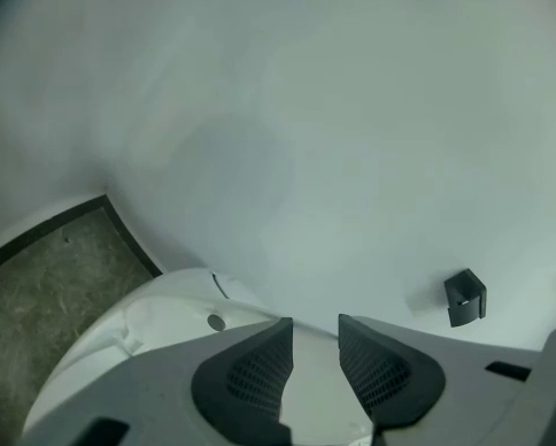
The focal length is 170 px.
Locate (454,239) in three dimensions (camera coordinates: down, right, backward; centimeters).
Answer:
(4.0, 47.7, -32.5)

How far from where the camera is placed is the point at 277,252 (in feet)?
1.599

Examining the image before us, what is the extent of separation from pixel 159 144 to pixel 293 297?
626 millimetres

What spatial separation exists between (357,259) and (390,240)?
10.0cm

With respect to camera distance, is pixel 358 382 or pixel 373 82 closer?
pixel 358 382

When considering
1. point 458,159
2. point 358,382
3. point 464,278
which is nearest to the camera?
point 358,382

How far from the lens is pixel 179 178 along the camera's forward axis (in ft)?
1.589

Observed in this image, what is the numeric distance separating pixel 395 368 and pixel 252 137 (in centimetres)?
44.0

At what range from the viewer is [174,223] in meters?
0.557

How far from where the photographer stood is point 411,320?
1.513ft

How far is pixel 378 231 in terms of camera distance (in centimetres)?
38.5

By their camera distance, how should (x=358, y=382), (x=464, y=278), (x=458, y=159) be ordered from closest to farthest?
(x=358, y=382)
(x=458, y=159)
(x=464, y=278)

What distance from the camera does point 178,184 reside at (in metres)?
0.493

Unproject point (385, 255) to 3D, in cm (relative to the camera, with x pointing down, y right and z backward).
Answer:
(8.8, 28.6, -40.3)

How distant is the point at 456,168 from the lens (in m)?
0.269

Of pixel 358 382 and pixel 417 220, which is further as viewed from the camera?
pixel 417 220

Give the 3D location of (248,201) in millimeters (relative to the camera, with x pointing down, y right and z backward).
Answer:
(-55, -76, -451)

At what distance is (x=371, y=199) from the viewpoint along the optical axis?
1.189 ft

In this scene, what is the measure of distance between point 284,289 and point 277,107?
50.1 cm

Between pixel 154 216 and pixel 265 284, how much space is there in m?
0.456

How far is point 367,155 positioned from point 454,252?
386 mm

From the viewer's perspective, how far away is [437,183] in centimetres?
29.8

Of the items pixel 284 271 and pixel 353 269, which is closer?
pixel 353 269
